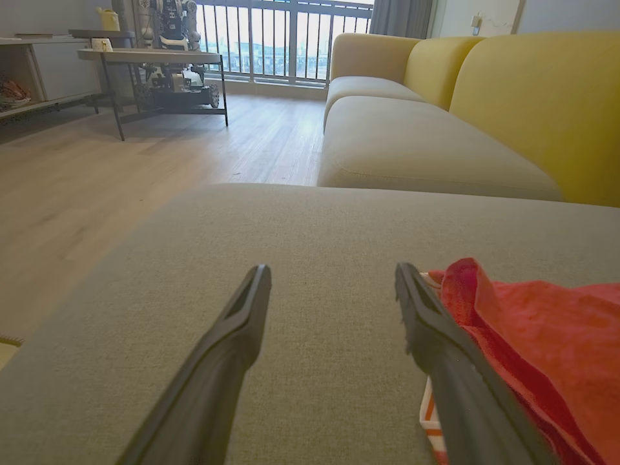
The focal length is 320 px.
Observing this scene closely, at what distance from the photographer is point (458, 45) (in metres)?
1.534

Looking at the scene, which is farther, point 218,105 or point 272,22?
point 272,22

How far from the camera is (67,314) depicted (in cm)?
28.0

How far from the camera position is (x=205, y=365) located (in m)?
0.070

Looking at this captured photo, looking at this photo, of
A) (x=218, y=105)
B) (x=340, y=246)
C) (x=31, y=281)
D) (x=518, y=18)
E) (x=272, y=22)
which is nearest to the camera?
(x=340, y=246)

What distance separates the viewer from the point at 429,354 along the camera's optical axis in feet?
0.246

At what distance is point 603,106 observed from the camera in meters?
0.620

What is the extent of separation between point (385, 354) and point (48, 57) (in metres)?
2.658

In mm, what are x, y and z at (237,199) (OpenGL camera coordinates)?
(-102, 47, -456)

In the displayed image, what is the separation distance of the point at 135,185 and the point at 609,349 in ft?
5.173

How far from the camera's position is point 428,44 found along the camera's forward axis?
6.680 feet

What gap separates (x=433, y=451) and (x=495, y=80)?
4.274ft

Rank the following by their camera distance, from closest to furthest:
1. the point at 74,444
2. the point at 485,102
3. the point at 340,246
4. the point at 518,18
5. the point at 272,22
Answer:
the point at 74,444 < the point at 340,246 < the point at 485,102 < the point at 518,18 < the point at 272,22

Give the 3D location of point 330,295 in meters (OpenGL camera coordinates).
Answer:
(0.018, -0.055, -0.277)

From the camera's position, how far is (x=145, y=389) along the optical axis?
0.702 feet

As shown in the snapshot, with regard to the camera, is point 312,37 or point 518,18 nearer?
point 518,18

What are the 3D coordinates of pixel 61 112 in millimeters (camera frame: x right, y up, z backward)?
(-1910, 928, -2452)

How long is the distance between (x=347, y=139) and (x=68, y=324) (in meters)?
0.734

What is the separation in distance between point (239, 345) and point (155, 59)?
6.895 ft

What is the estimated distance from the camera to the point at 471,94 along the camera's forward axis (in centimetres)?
128.9

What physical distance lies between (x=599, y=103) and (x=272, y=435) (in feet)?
2.935

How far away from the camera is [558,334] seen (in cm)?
19.3
